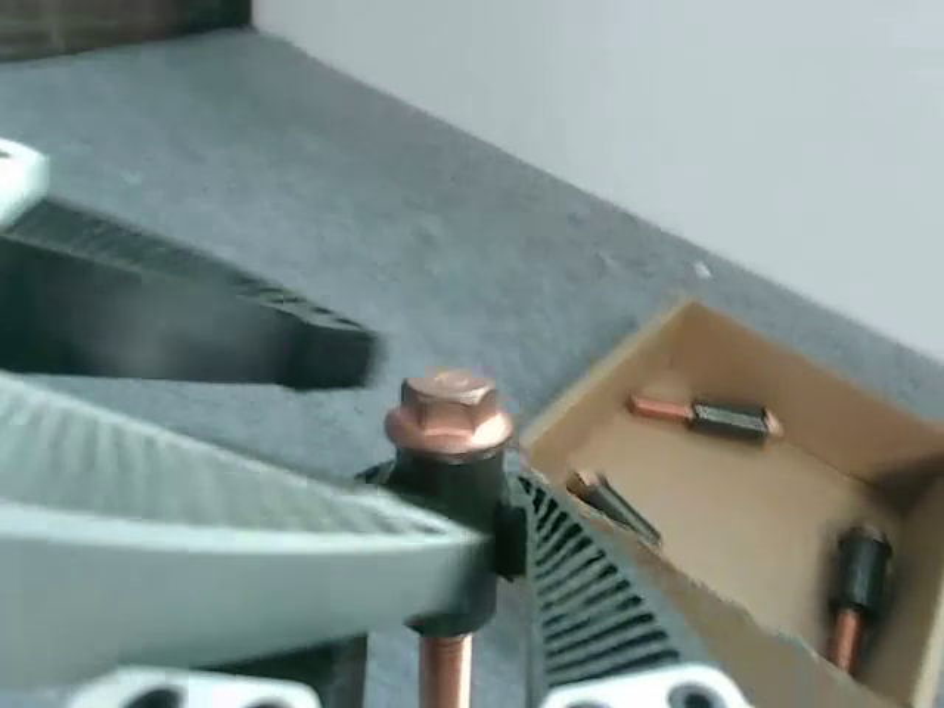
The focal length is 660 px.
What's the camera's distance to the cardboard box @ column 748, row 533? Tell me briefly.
Roughly 31.1 cm.
